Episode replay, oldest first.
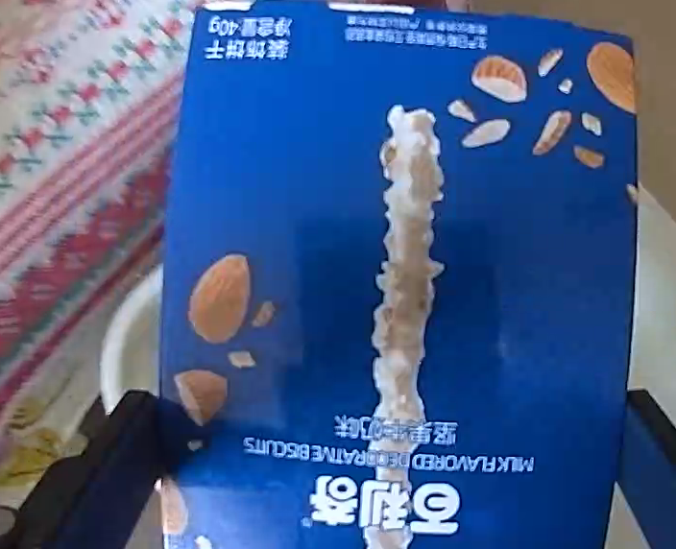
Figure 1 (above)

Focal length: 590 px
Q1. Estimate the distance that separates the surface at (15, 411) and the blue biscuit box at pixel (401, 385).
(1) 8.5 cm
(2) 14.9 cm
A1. (2)

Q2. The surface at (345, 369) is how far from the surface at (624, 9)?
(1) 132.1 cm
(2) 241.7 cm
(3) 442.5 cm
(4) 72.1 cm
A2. (4)

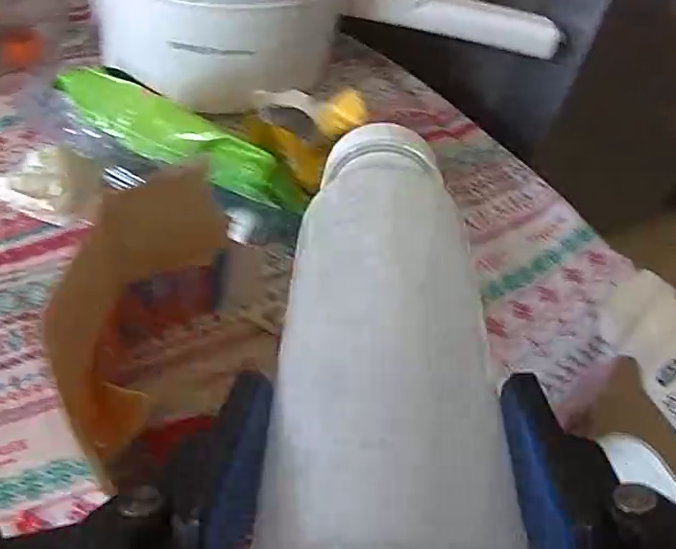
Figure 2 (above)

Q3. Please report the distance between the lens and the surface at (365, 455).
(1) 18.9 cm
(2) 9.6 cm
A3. (2)

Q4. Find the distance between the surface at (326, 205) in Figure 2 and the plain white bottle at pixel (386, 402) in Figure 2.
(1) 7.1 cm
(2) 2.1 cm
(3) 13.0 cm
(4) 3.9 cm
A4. (1)

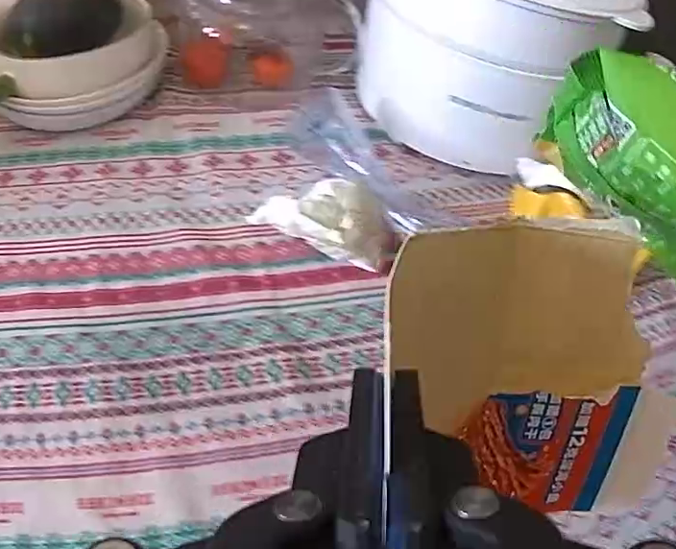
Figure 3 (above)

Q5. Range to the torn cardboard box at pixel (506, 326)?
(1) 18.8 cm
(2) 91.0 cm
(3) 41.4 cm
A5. (1)

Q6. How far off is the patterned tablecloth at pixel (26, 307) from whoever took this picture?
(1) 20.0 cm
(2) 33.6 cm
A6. (2)

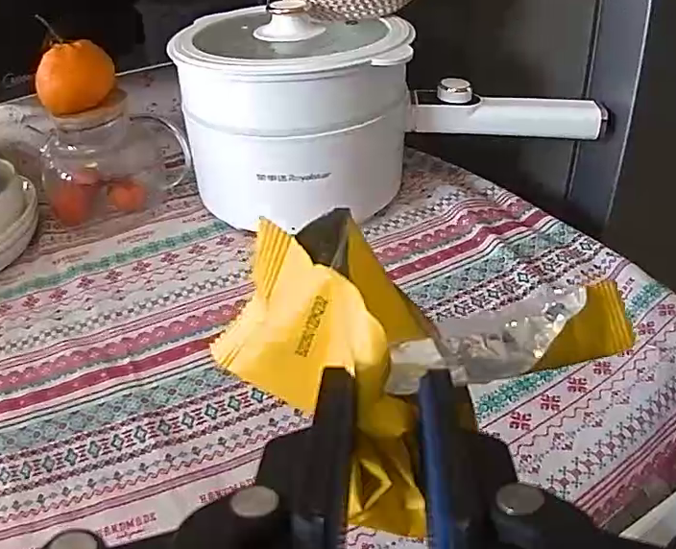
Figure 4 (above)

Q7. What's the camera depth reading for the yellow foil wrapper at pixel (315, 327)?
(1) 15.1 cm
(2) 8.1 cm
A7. (1)

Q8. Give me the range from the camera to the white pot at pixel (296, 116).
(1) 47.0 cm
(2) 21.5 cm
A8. (1)

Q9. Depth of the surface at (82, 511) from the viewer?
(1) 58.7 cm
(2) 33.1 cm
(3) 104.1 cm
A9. (2)

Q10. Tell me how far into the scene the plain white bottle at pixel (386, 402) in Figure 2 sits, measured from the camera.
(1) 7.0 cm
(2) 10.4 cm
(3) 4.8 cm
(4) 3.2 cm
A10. (2)

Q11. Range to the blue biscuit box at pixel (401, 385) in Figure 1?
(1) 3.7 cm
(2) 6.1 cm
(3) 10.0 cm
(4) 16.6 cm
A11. (3)

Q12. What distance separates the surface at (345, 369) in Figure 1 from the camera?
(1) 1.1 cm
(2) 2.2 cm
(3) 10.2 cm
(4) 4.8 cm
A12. (3)

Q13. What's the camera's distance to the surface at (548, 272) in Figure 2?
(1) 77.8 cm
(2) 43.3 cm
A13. (2)

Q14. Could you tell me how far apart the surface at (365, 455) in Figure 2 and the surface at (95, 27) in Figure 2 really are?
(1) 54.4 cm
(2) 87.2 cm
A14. (1)

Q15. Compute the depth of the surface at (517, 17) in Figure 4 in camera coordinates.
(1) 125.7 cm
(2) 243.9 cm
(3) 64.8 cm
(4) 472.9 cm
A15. (3)

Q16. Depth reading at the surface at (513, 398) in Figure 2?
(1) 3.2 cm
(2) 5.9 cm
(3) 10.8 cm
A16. (3)

